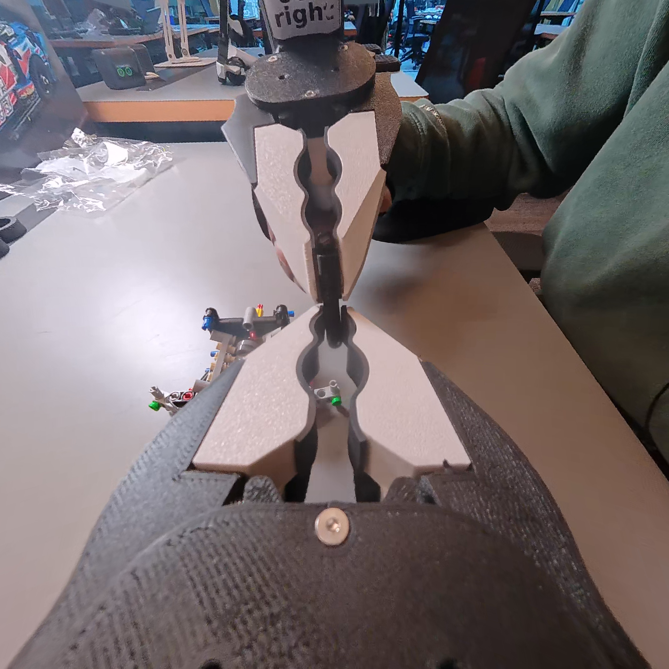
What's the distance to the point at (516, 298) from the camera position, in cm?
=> Approximately 25.9 centimeters.
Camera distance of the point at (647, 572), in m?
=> The depth is 0.133 meters.
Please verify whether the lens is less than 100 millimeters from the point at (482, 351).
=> No.
